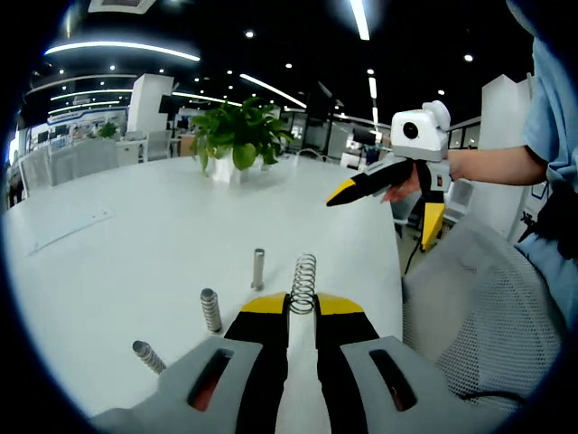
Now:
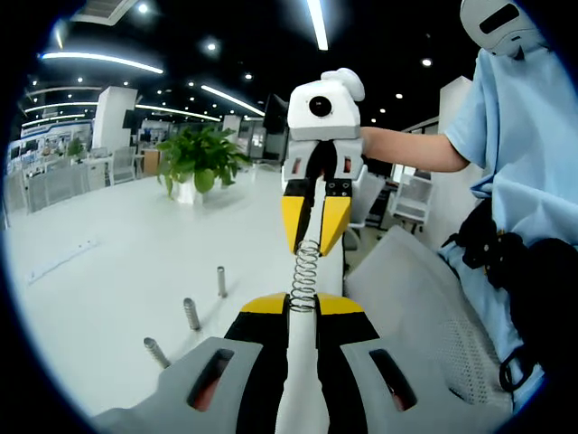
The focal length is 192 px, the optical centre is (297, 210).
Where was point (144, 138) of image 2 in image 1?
[181, 125]
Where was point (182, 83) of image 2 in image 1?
[221, 71]
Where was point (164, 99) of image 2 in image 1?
[202, 87]
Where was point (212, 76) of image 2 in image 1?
[251, 65]
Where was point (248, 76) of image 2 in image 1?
[288, 65]
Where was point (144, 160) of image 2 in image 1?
[180, 145]
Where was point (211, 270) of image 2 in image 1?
[245, 254]
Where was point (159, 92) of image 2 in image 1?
[196, 80]
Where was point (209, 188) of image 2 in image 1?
[248, 165]
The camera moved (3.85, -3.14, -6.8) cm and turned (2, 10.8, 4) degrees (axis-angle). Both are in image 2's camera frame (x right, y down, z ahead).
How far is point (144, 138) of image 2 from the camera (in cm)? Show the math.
In image 1: (181, 125)
Lens distortion: too large to triangulate
Depth ≈ 396.1 cm
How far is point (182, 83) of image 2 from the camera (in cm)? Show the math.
In image 1: (221, 71)
Lens distortion: too large to triangulate
Depth ≈ 355.2 cm
